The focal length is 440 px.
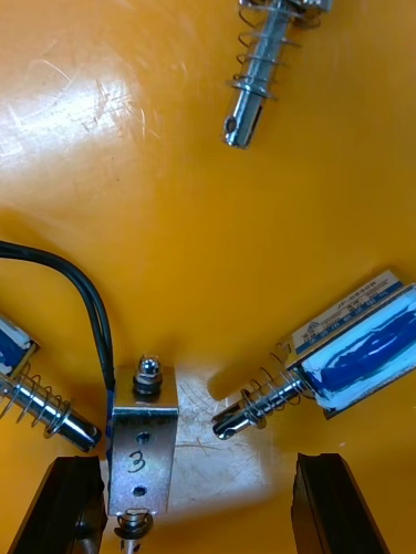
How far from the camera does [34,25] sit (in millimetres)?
75

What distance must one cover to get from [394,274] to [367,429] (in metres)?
0.04

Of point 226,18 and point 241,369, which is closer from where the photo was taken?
point 226,18

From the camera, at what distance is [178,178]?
8.5cm

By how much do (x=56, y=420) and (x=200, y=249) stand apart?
0.05 metres

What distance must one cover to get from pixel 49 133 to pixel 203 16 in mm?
36

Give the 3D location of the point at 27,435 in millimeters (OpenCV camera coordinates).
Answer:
(-44, 39, 107)

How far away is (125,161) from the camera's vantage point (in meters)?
0.08

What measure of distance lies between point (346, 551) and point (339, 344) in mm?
35

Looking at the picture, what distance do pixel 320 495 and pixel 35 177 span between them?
0.08 meters

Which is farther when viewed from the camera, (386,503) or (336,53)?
(386,503)

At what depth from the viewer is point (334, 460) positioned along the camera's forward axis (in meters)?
0.10

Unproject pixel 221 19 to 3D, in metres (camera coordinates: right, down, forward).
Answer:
(0.002, -0.046, 0.076)

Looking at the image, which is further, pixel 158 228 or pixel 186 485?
pixel 186 485

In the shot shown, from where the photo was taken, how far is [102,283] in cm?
9.3

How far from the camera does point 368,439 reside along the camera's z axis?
0.11 m

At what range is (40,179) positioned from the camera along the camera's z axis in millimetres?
84

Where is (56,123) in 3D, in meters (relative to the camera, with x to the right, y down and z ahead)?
(-0.029, -0.029, 0.081)

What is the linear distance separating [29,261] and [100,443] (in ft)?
0.16

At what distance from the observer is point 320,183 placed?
0.09 metres

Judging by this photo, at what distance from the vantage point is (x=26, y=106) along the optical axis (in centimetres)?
8.0
